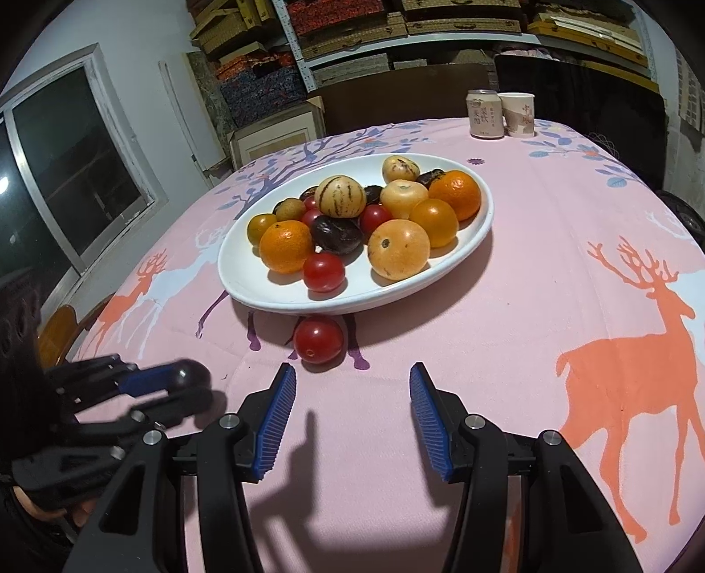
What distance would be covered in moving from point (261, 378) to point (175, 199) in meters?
1.50

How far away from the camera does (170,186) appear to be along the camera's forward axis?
1185mm

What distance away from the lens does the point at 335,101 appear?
3.814 feet

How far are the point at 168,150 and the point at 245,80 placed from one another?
0.63 meters

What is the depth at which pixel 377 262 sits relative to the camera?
0.594 feet

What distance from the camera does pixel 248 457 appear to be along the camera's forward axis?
6.2 centimetres

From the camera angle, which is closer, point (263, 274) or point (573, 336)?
point (573, 336)

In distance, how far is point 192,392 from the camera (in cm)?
12.9

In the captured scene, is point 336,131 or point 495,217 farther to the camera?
point 336,131

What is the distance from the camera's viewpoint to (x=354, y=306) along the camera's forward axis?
0.505 feet

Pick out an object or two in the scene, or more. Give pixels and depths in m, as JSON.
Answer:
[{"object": "white plate", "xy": [484, 219], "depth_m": 0.178}, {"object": "loose red tomato", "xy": [318, 339], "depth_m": 0.153}, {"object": "can", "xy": [484, 115], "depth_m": 0.366}, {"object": "paper cup", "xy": [521, 115], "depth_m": 0.345}]

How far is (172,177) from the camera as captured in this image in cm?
118.4

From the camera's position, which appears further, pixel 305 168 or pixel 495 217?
pixel 305 168

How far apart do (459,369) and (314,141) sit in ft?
2.21

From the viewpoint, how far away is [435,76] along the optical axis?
0.95m

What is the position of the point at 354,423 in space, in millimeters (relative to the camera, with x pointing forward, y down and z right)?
(134, 73, 1)

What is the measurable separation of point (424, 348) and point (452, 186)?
0.13m

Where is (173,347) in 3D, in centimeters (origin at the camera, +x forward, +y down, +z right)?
(22.0, 5.7, -17.4)
